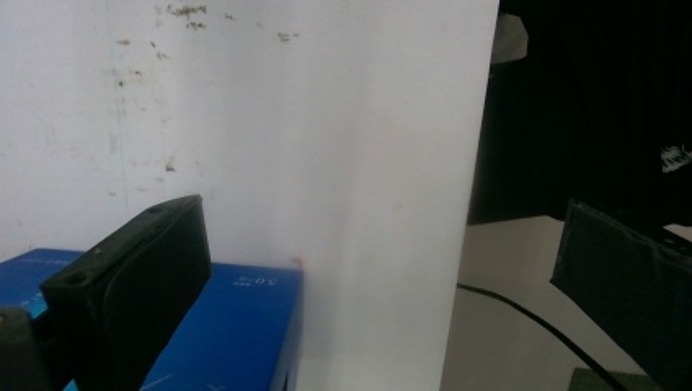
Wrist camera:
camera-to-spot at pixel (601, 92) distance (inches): 15
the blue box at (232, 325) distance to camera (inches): 9
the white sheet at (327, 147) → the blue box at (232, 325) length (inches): 6
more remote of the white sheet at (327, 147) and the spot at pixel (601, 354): spot at pixel (601, 354)
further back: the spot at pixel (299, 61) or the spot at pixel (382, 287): spot at pixel (382, 287)
